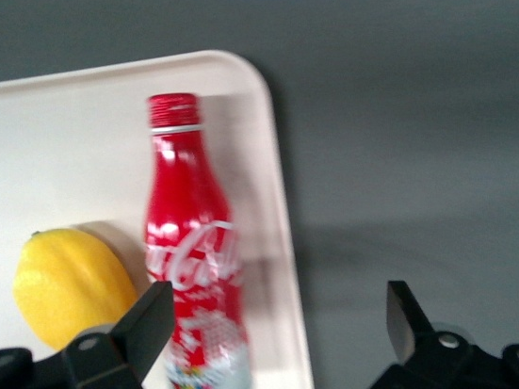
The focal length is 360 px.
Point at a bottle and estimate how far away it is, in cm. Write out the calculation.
Pixel: (191, 237)
Opposite edges: (146, 246), (235, 238)
Apparent size = √((235 - 146)² + (246 - 238)²) = 89 px
True size ≈ 4.6 cm
Distance from the camera = focal length × true size / apparent size = 360 × 4.6 / 89 = 18.6 cm
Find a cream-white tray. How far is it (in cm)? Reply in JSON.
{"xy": [73, 158], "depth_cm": 23.8}
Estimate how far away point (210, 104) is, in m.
0.23
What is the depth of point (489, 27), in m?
0.22
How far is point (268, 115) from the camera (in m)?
0.22
